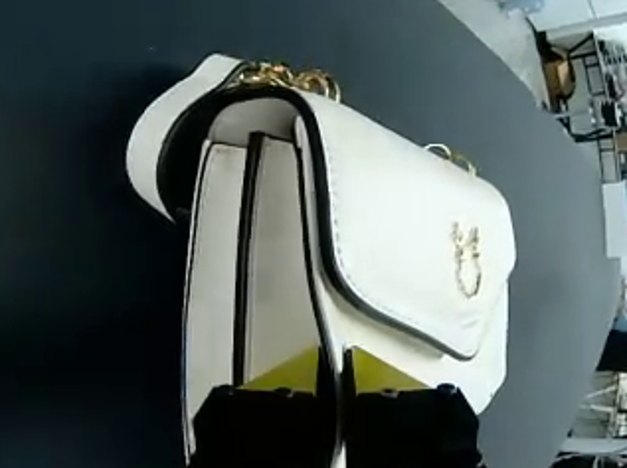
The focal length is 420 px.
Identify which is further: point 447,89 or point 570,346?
point 570,346

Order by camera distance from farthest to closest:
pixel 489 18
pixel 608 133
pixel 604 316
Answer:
pixel 608 133 > pixel 489 18 > pixel 604 316

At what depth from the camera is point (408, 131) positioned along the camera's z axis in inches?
10.87

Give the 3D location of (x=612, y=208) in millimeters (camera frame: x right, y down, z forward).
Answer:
(1191, -82, 1366)

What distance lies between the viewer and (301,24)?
8.07 inches

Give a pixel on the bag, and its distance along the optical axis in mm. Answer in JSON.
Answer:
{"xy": [382, 267], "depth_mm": 122}

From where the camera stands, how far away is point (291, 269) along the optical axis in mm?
119

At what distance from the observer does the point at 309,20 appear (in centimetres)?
21.0

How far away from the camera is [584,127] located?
14.271ft

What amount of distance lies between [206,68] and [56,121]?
0.217 feet

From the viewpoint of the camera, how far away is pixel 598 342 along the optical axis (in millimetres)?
1118

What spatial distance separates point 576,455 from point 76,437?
2.519 meters

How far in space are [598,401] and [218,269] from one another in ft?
18.826

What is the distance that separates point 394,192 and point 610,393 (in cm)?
565.1

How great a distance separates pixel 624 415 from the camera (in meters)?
3.782

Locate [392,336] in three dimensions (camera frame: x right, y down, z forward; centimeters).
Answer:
(2.5, 3.3, 12.9)

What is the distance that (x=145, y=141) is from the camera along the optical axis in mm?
137

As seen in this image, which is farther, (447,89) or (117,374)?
(447,89)
